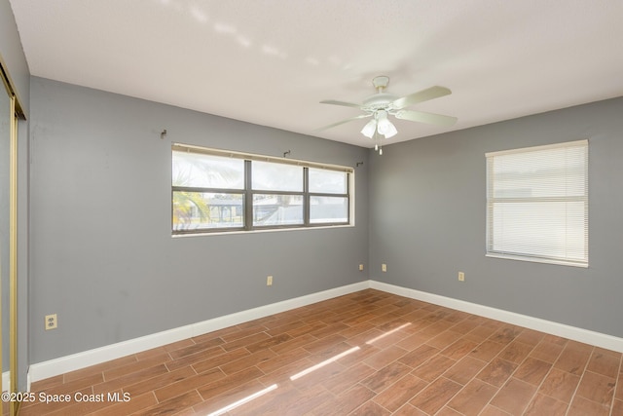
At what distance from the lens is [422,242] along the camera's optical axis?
436 centimetres

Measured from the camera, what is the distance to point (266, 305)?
3730 millimetres

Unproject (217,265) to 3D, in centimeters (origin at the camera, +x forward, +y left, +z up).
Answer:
(332, 106, -65)

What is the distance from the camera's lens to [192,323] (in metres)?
3.13

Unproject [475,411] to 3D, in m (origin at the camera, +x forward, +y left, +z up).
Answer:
(1.99, -1.11, -1.37)

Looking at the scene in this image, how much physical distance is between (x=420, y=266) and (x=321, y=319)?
1.73 meters

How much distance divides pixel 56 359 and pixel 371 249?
4.11m

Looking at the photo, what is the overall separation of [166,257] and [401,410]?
2.45 m

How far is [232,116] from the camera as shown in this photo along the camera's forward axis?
3371mm

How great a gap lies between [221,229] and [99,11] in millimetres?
2278

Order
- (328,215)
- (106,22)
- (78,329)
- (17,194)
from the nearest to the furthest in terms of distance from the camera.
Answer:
(106,22)
(17,194)
(78,329)
(328,215)

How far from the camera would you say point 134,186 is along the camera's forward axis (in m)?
2.81

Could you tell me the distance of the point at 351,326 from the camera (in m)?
3.42

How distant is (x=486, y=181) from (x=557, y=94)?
1.24 m

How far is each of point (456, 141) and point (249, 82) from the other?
2.92m

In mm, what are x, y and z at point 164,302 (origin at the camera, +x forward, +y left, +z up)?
(2963, 1472, -949)

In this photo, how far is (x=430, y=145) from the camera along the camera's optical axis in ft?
14.0

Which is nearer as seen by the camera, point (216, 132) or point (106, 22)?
point (106, 22)

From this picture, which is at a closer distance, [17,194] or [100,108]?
[17,194]

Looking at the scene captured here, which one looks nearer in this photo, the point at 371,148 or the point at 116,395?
the point at 116,395

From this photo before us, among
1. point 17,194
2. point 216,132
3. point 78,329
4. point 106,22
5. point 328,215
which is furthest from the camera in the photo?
point 328,215

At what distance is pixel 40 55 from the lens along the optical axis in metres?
2.04

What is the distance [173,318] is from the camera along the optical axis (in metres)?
3.01
